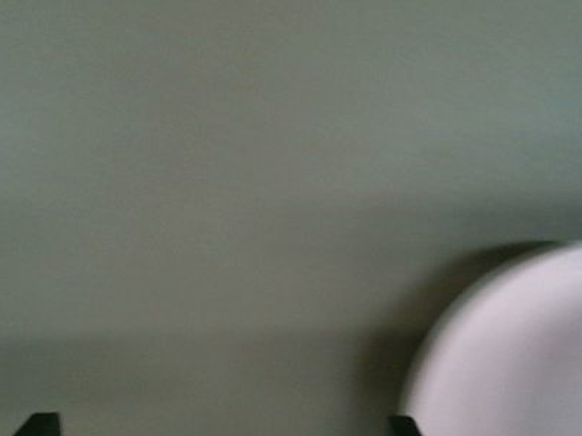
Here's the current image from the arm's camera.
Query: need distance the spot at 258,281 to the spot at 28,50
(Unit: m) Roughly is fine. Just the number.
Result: 0.16
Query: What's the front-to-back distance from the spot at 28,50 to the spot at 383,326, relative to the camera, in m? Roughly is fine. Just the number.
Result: 0.04
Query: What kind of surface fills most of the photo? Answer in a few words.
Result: A smooth grey surface
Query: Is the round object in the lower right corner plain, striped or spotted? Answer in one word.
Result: Plain
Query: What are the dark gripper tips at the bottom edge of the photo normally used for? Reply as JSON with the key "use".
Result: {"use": "gripping and picking up objects"}
